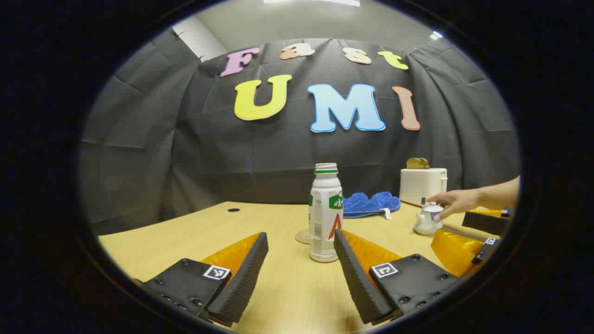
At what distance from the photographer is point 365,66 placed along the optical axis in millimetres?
636

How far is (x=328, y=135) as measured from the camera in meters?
0.663

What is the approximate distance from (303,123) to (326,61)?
21.21 inches

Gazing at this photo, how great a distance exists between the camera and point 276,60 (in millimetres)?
695

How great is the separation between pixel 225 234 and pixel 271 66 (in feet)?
3.284

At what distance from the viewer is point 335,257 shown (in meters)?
0.225

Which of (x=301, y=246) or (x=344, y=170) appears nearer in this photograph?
(x=301, y=246)

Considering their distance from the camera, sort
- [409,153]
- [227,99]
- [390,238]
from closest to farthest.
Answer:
1. [390,238]
2. [409,153]
3. [227,99]

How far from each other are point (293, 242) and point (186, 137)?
833mm

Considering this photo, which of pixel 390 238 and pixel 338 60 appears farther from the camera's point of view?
pixel 338 60

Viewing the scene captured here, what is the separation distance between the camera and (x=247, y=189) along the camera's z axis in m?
0.726

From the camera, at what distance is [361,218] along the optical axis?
0.448 m

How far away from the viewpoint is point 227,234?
35.9 centimetres

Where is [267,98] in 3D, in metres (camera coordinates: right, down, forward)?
(-0.150, -0.436, 0.696)

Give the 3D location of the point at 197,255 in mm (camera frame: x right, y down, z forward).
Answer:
(-217, 215, 220)

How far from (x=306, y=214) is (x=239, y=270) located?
0.501m

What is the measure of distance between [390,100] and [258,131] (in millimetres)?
760

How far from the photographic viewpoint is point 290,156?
688 mm

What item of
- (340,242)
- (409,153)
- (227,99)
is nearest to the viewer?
(340,242)

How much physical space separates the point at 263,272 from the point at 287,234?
0.178 meters

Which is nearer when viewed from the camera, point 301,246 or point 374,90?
point 301,246

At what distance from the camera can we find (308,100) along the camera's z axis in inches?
26.50

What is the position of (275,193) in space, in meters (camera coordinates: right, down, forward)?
(-0.099, 0.128, 0.710)
